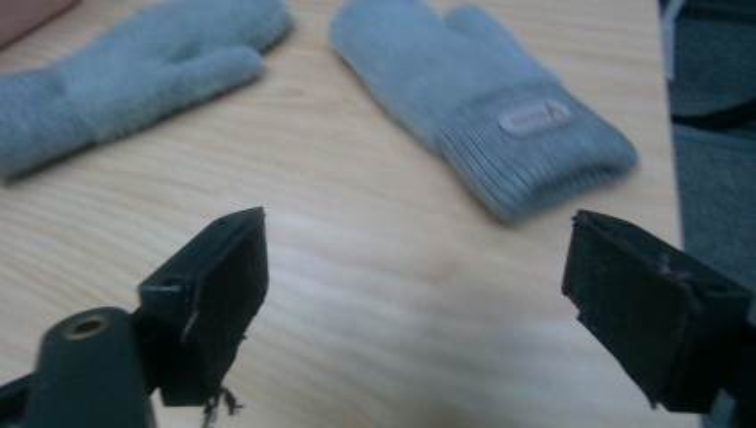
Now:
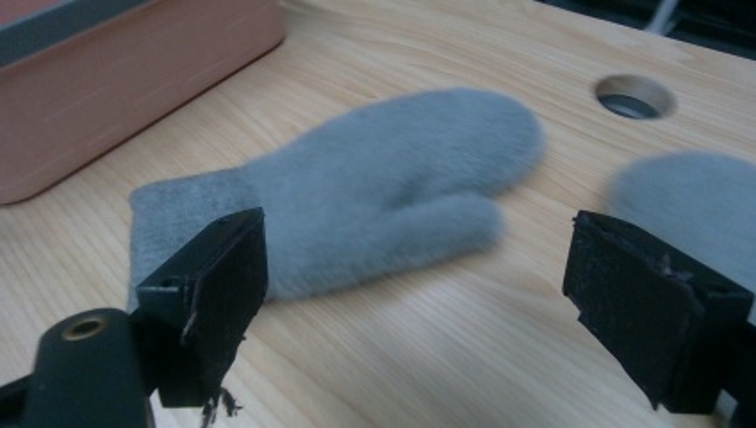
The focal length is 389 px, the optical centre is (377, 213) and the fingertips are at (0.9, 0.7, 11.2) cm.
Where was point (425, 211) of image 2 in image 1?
[198, 60]
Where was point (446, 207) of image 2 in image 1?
[214, 54]
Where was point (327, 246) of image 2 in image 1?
[123, 88]
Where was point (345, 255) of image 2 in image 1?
[139, 90]
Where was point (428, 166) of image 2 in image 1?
[199, 35]
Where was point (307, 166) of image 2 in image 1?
[103, 52]
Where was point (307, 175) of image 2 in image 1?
[104, 56]
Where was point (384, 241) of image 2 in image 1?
[169, 78]
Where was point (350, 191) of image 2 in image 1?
[137, 56]
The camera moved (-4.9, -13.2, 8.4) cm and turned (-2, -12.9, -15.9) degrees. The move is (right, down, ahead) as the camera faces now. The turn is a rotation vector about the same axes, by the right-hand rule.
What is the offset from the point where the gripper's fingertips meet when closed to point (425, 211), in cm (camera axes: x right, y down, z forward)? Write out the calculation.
Same point in image 1: (198, 60)
Lens distortion: small
With the camera's turn undone = (198, 60) rotated by (2, 12.9, 15.9) degrees = (340, 24)
Parallax in y = 24 - 211 = -187 px
Pixels from centre = 24 - 213 = -189 px
Depth = (focal length * move down - pixels from centre * move ahead) / parallax = (389 * (-13.2) - (-189) * 8.4) / (-187) = (-5134.8 - (-1587.6)) / (-187) = -3547.2 / (-187) = 19.0 cm
Right of the camera = (x - centre x) * depth / focal length = (425 - 377) * 19.0 / 389 = 2.3 cm
Down from the camera = (y - centre y) * depth / focal length = (211 - 213) * 19.0 / 389 = -0.1 cm
From the fingertips = (right, down, depth) - fingertips = (2.3, -0.1, 19.0) - (0.9, 0.7, 11.2) = (1.4, -0.8, 7.8) cm
Would the fingertips close on that exact spot? no
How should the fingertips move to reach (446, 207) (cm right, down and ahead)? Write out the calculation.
Same point in image 1: (214, 54)
Lens distortion: small
With the camera's turn undone = (214, 54) rotated by (2, 12.9, 15.9) degrees = (355, 21)
Parallax in y = 21 - 207 = -186 px
Pixels from centre = 21 - 213 = -192 px
Depth = (focal length * move down - pixels from centre * move ahead) / parallax = (389 * (-13.2) - (-192) * 8.4) / (-186) = (-5134.8 - (-1612.8)) / (-186) = -3522 / (-186) = 18.9 cm
Right of the camera = (x - centre x) * depth / focal length = (446 - 377) * 18.9 / 389 = 3.4 cm
Down from the camera = (y - centre y) * depth / focal length = (207 - 213) * 18.9 / 389 = -0.3 cm
From the fingertips = (right, down, depth) - fingertips = (3.4, -0.3, 18.9) - (0.9, 0.7, 11.2) = (2.5, -1.0, 7.7) cm
Would the fingertips close on that exact spot? no
